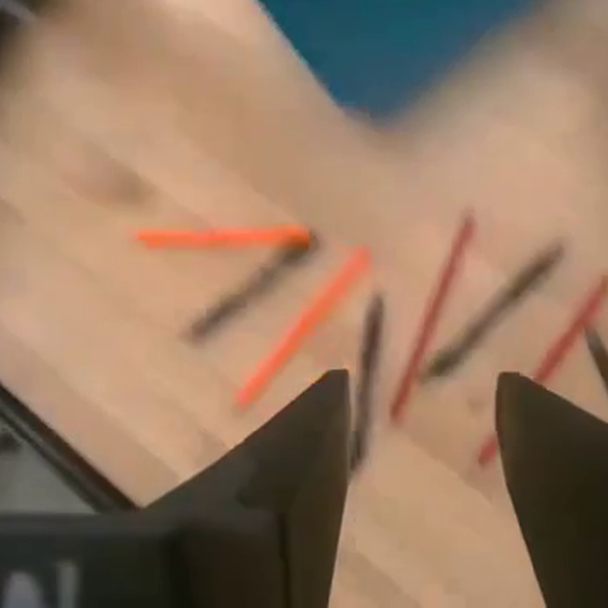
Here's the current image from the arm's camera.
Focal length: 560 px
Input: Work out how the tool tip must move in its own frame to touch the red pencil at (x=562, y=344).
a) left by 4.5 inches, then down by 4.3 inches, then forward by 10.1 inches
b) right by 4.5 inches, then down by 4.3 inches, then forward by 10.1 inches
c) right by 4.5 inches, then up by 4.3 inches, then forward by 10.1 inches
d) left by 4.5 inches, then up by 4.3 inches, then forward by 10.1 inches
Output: b)
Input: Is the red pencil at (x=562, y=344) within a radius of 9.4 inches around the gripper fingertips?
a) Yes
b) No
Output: b)
